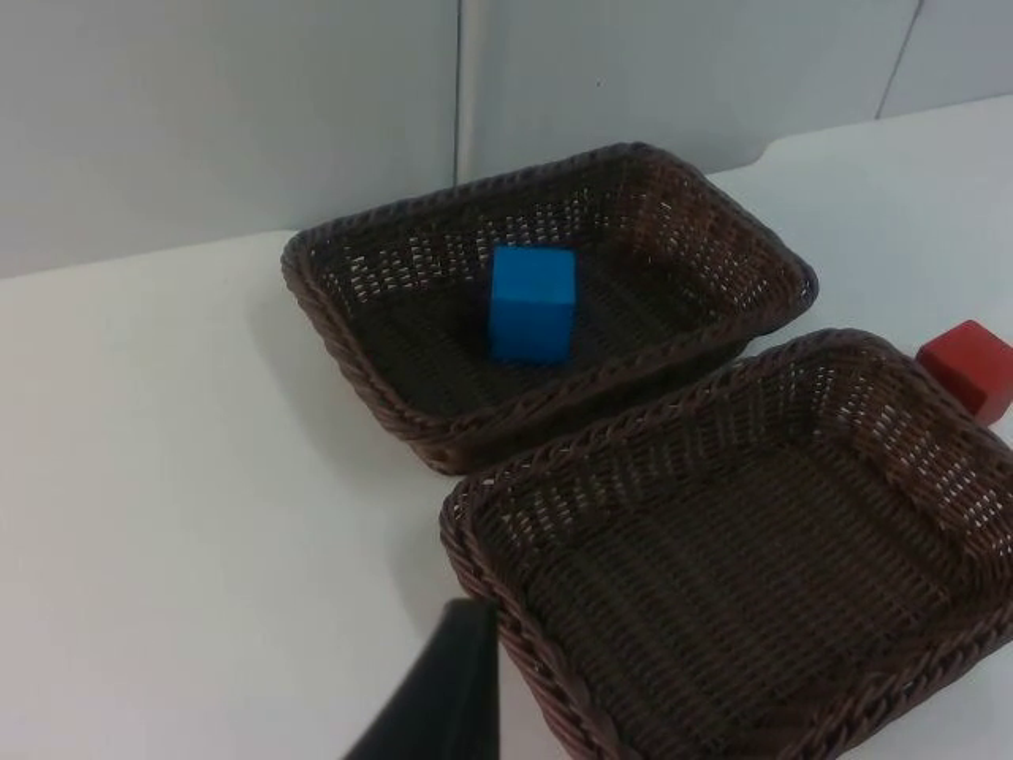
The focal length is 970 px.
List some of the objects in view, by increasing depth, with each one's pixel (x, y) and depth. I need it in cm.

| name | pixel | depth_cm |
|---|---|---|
| brown wicker basket | [785, 553] | 51.9 |
| blue cube | [534, 290] | 56.2 |
| red cube | [974, 364] | 58.3 |
| brown wicker basket | [676, 277] | 66.3 |

